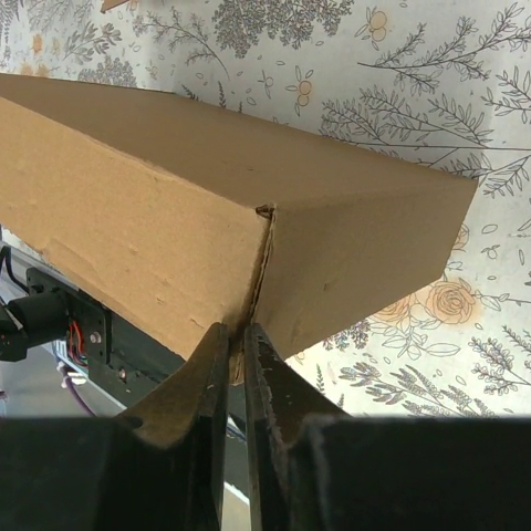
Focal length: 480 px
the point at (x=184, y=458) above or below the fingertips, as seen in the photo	below
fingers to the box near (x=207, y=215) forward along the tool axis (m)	0.024
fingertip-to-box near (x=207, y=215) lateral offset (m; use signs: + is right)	-0.009
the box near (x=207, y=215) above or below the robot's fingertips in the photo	above
